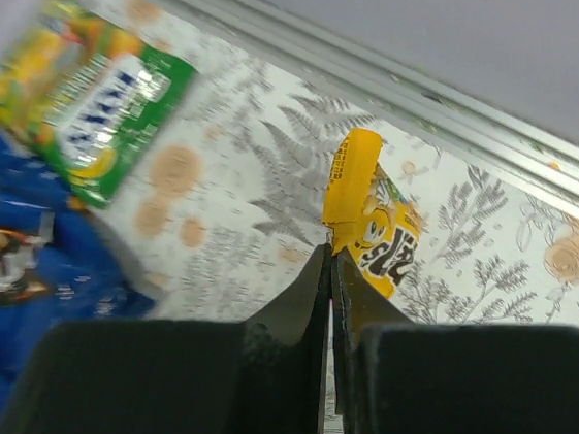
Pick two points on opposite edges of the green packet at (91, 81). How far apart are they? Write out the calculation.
Real size ≈ 12.2 cm
Opposite edges: (40, 155), (126, 32)
Size in pixels = √((126 - 40)² + (155 - 32)²) = 150 px
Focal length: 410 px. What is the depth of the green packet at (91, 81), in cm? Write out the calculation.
Depth = focal length × real size / size in pixels = 410 × 12.2 / 150 = 33.3 cm
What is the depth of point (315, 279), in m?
0.107
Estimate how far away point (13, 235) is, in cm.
30.9
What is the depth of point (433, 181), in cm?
29.3
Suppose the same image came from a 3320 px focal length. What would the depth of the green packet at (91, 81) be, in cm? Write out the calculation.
Depth = focal length × real size / size in pixels = 3320 × 12.2 / 150 = 270.0 cm
